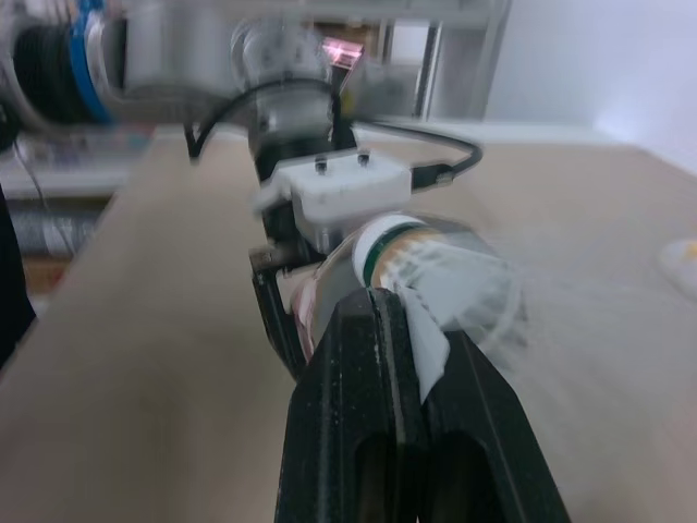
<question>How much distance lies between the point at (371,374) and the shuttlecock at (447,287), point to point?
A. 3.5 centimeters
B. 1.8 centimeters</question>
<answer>A</answer>
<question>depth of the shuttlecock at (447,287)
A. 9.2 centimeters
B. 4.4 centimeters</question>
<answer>A</answer>
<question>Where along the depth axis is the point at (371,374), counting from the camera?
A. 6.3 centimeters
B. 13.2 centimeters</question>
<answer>A</answer>
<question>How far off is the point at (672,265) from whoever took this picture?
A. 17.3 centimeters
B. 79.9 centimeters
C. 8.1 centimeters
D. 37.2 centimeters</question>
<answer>D</answer>
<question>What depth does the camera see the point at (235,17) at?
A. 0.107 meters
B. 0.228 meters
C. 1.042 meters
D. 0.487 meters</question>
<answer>B</answer>
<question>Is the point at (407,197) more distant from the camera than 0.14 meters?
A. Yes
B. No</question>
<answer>A</answer>
